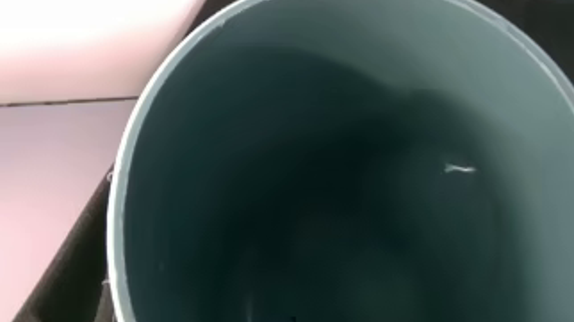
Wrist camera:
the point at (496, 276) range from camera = 11.5 cm
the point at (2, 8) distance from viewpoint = 38.9 cm
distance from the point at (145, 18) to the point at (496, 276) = 39.2 cm
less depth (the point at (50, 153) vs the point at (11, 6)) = The point at (11, 6)
